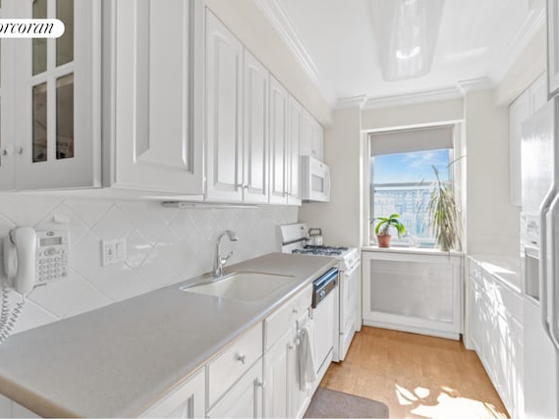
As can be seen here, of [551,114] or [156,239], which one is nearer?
[551,114]

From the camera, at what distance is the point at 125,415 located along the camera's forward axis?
579 mm

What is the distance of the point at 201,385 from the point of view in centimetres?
82

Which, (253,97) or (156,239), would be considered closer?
(156,239)

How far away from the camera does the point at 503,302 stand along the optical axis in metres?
1.86

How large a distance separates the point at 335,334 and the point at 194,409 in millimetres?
1876

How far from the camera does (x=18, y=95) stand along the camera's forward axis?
0.74m

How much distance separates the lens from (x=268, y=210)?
8.45ft

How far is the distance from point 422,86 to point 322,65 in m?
1.17

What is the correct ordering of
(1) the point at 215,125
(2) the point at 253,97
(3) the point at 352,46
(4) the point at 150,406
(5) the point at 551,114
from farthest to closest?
(3) the point at 352,46, (2) the point at 253,97, (1) the point at 215,125, (5) the point at 551,114, (4) the point at 150,406

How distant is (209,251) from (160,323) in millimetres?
785

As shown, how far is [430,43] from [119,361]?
2461mm

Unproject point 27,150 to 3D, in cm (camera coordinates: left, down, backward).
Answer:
(65, -15, -72)

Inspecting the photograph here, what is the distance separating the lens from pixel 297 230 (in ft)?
10.2

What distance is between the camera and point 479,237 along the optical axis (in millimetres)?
2847

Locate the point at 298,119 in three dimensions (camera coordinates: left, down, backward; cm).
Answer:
(-16, -79, -248)

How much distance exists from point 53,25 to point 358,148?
2.93m

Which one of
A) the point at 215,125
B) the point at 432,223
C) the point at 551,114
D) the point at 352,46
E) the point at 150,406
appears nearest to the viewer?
the point at 150,406

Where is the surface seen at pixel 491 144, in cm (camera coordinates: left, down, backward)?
(-205, -63, -281)

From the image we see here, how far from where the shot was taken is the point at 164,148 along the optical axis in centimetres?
84

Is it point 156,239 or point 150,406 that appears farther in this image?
point 156,239

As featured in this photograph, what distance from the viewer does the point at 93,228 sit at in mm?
1127

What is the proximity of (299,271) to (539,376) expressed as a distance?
1.21 meters
